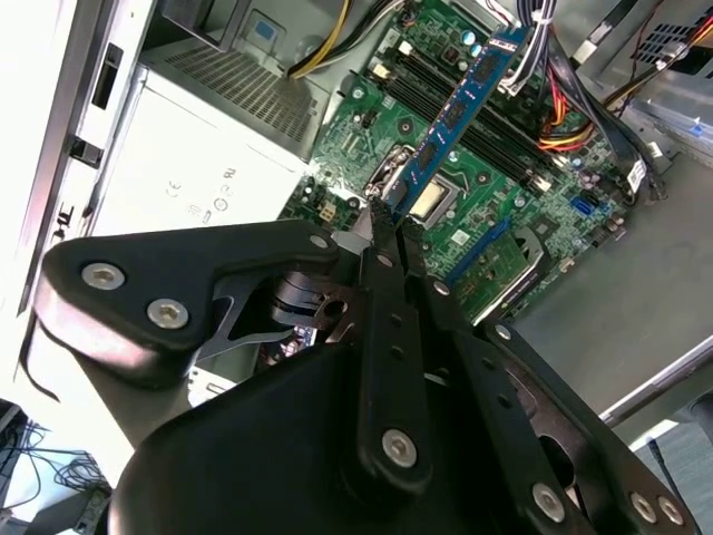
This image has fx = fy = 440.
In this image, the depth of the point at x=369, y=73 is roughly 30.8 centimetres.
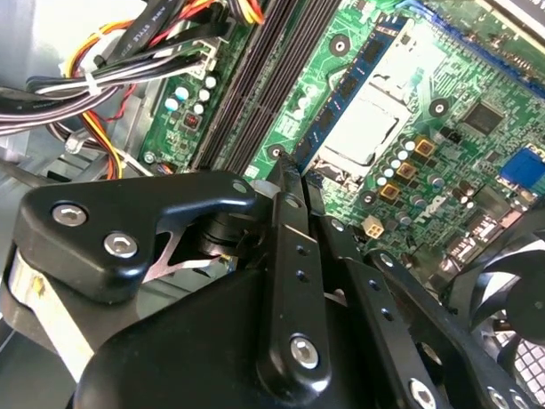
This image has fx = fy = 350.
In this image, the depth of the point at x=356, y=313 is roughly 8.4 centimetres.
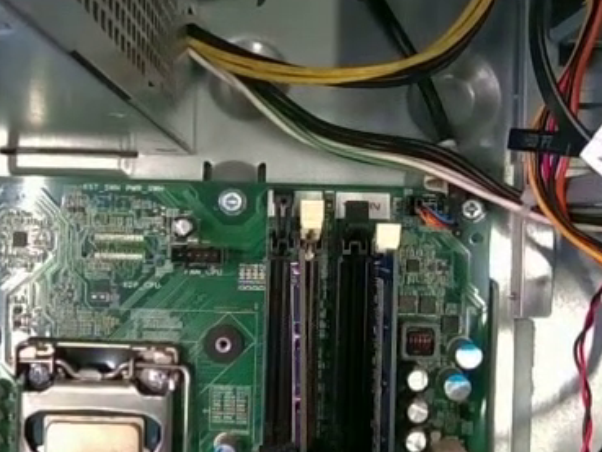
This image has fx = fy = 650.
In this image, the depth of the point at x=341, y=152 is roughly 19.5 centimetres.
